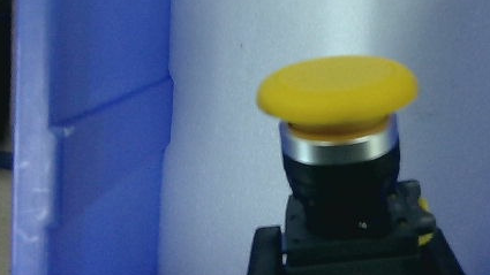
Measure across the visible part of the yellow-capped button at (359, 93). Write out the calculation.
Real span ≈ 4.2 cm
Opposite edges: (257, 99), (417, 90)
Apparent span = √((417 − 257)² + (99 − 90)²) = 160 px
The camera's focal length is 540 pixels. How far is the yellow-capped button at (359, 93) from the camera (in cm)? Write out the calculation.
Depth = focal length × real span / apparent span = 540 × 4.2 / 160 = 14.2 cm
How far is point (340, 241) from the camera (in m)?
0.134
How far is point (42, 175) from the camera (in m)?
0.152
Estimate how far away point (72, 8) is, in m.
0.158
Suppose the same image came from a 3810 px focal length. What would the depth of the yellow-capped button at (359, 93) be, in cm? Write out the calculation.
Depth = focal length × real span / apparent span = 3810 × 4.2 / 160 = 100.0 cm
